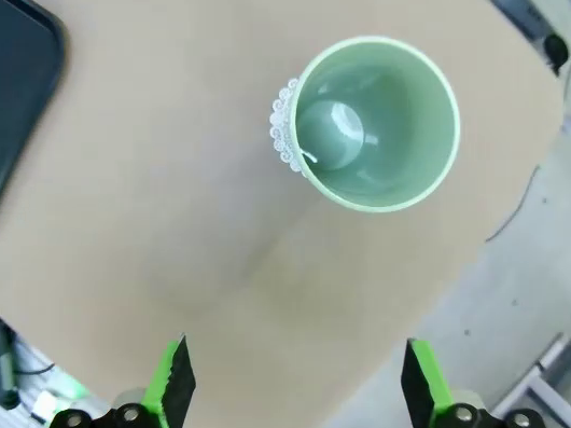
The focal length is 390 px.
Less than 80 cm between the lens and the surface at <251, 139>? yes
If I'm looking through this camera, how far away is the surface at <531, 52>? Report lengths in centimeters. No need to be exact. roughly 32 cm
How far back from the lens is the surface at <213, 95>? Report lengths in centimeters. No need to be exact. roughly 32 cm
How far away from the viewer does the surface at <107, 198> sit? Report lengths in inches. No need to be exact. roughly 13 in
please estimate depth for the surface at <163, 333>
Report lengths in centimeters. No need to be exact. roughly 36 cm
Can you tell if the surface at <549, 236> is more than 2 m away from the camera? no
